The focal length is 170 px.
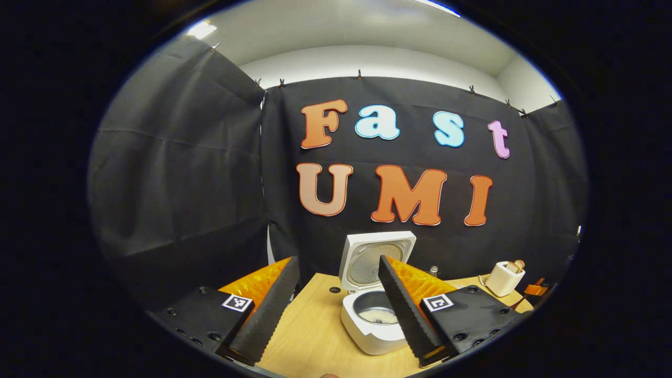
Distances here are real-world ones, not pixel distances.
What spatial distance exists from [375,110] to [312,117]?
0.369 m

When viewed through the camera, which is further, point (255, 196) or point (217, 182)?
point (255, 196)

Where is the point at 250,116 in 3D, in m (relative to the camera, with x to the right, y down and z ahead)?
(-0.549, -0.543, 0.869)

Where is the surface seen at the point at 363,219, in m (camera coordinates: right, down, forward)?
(0.138, 0.163, 0.850)

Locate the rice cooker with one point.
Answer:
(367, 328)

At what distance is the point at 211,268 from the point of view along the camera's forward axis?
1.656ft

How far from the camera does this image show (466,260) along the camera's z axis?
0.665 m

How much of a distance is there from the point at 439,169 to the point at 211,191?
3.536 feet

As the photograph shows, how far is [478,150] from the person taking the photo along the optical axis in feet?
2.123

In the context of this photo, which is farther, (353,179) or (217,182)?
(353,179)

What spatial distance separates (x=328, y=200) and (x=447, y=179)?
64.1cm

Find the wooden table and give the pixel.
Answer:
(310, 336)

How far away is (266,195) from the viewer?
1011 mm

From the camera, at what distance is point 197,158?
1.672ft

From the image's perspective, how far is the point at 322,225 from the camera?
0.934 meters

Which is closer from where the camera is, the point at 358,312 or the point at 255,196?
the point at 358,312

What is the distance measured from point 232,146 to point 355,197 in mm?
720

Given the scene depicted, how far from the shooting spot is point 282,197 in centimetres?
101.5

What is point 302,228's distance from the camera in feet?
3.290
